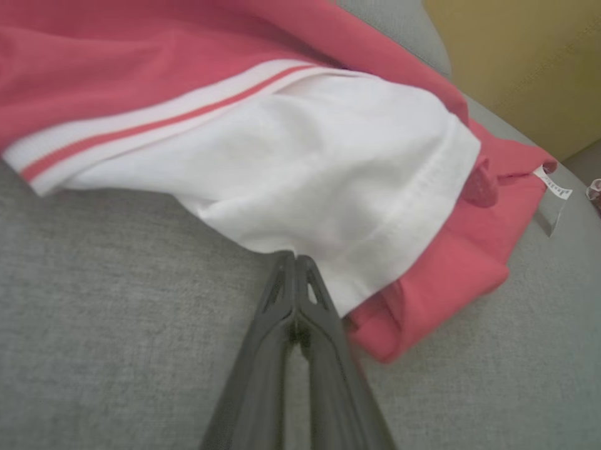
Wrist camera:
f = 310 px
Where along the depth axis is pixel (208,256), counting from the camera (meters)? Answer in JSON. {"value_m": 0.101}
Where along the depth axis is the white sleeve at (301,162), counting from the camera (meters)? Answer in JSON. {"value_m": 0.092}
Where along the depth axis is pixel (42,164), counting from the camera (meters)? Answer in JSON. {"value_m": 0.077}
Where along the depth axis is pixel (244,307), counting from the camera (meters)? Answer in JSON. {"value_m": 0.099}
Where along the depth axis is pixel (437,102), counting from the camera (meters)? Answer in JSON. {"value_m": 0.125}
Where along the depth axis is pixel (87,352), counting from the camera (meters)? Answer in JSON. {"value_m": 0.074}
